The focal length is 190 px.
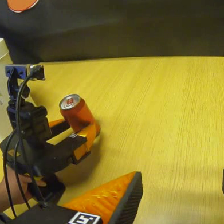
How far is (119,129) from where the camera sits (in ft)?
1.43

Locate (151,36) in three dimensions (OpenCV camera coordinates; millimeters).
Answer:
(117, -278, 542)

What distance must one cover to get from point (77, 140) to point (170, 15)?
1.505 feet

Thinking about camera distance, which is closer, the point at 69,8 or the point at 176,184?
the point at 176,184

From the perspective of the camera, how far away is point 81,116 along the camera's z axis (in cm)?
39.2

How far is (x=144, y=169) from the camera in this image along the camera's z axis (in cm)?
33.9

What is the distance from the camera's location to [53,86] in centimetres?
68.0

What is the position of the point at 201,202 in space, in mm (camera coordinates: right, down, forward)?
(130, 180, 250)

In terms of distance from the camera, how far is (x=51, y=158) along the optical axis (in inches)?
10.07

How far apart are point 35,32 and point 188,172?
0.78 m

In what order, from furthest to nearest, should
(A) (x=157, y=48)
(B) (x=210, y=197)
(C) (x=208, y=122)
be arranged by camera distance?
(A) (x=157, y=48) > (C) (x=208, y=122) > (B) (x=210, y=197)

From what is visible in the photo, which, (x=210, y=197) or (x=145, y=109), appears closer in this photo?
(x=210, y=197)

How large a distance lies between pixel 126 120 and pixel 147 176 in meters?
0.17

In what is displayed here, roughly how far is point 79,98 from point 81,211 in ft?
1.02

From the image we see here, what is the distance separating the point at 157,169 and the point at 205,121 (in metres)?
0.17

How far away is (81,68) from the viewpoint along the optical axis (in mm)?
723

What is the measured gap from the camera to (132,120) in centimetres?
44.5

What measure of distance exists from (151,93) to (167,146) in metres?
0.20

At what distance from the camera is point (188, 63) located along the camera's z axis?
1.823 ft

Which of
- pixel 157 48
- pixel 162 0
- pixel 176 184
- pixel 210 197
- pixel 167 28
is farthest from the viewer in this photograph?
pixel 157 48

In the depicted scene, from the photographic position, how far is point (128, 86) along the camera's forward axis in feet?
1.81

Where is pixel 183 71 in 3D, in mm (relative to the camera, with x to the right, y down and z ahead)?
(219, -146, 532)
